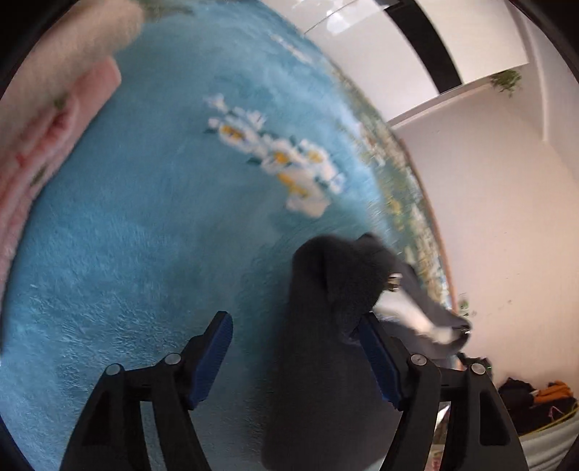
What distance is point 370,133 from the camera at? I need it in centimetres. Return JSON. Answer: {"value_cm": 65.4}
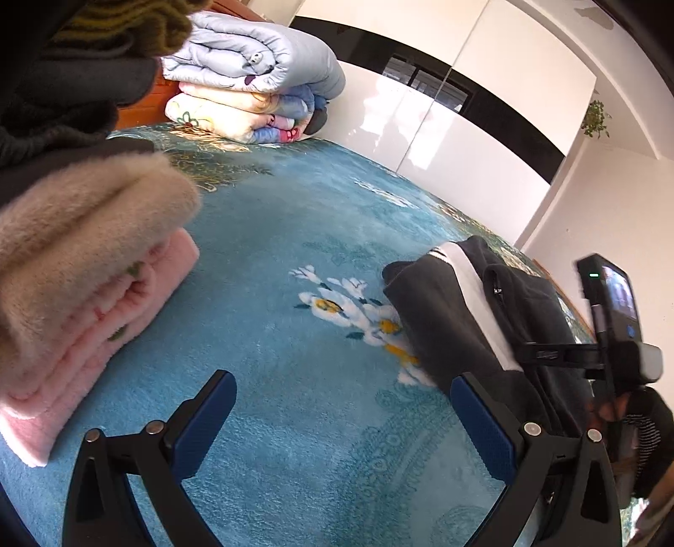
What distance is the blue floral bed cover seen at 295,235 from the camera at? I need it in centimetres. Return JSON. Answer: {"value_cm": 32.8}
